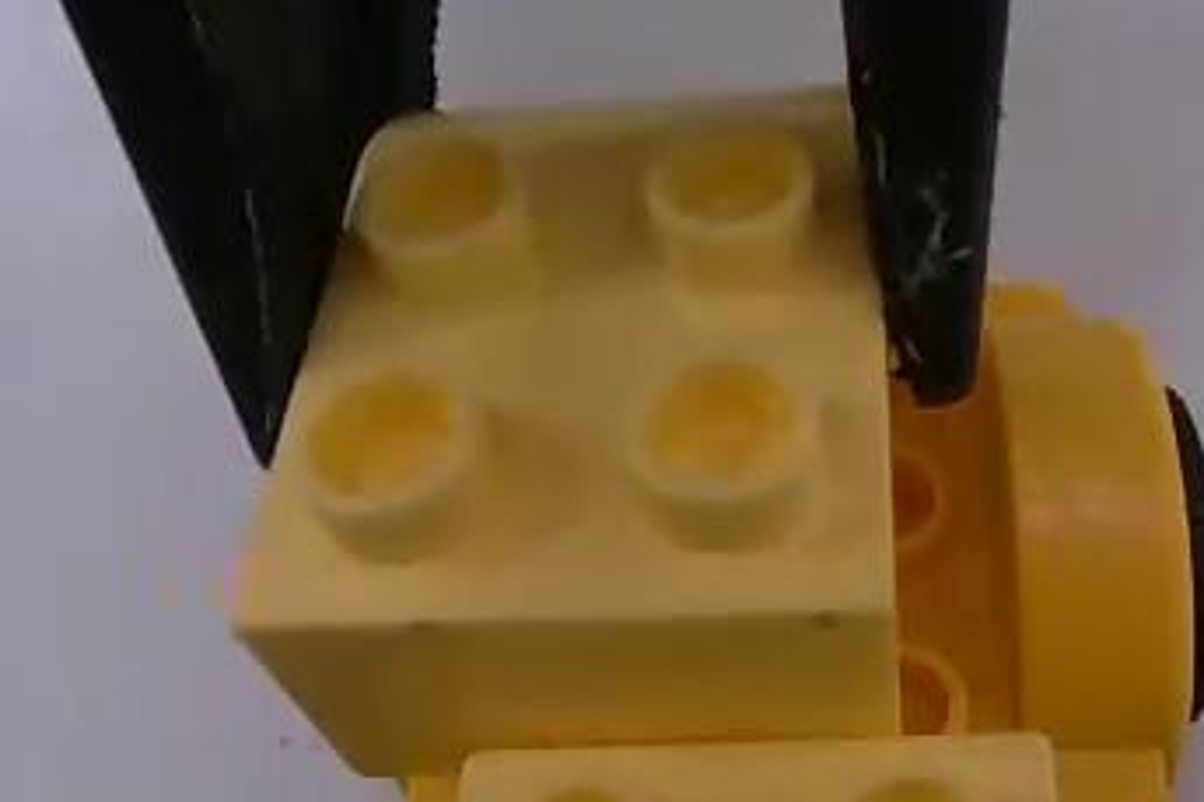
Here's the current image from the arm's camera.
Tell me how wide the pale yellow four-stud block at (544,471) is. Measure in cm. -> About 3.2 centimetres.
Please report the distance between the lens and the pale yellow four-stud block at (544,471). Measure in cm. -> Close to 7.1 centimetres.
